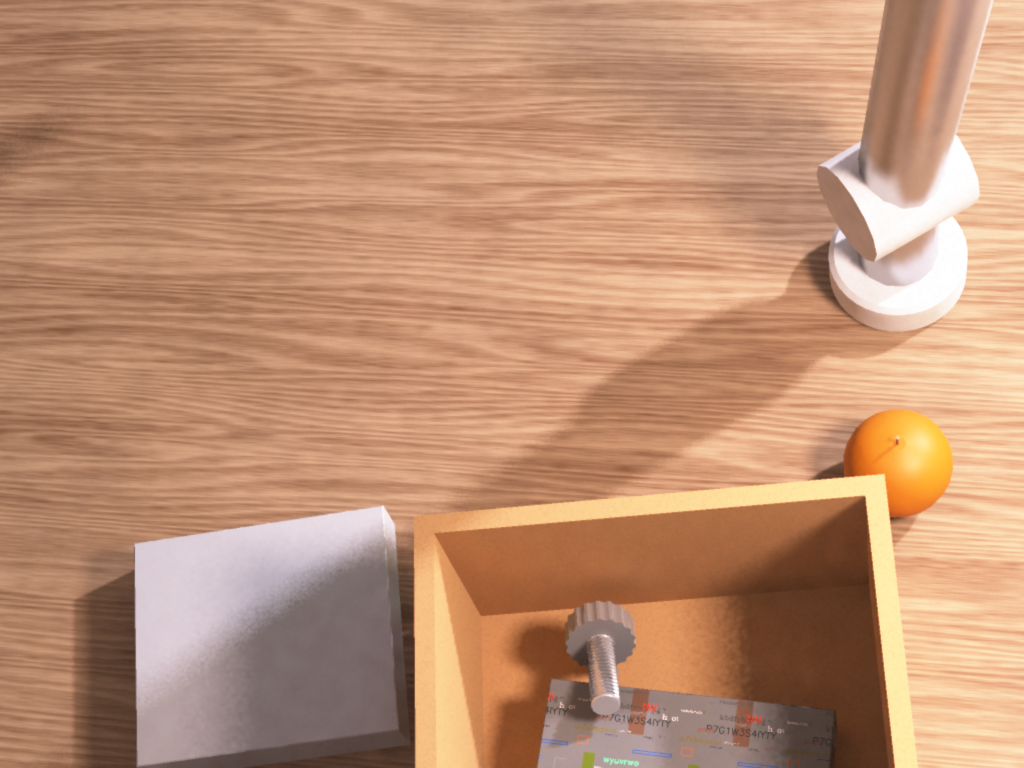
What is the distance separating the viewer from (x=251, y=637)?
57.23 inches

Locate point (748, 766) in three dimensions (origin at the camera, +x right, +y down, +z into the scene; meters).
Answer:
(0.154, 0.249, 1.342)

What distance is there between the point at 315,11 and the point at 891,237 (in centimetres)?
57.8

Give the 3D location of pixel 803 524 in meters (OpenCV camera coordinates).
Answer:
(0.187, 0.090, 1.324)

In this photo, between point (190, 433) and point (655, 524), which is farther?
point (190, 433)

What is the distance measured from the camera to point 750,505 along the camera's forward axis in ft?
4.240

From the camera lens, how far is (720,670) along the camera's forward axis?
1423mm

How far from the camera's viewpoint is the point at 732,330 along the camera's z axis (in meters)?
1.534

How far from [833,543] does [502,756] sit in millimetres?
274

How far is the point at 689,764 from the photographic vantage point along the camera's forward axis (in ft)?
4.425

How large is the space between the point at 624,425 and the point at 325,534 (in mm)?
233

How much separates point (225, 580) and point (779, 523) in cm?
41.0

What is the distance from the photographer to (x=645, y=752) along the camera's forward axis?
135.7 centimetres

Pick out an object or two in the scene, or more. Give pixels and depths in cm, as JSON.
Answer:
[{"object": "box", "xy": [269, 643], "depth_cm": 144.9}]

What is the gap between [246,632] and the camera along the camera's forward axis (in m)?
1.456

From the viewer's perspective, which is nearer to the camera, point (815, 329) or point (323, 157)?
point (815, 329)

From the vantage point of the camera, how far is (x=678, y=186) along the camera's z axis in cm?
159.4

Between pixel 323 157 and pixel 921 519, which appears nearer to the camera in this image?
pixel 921 519
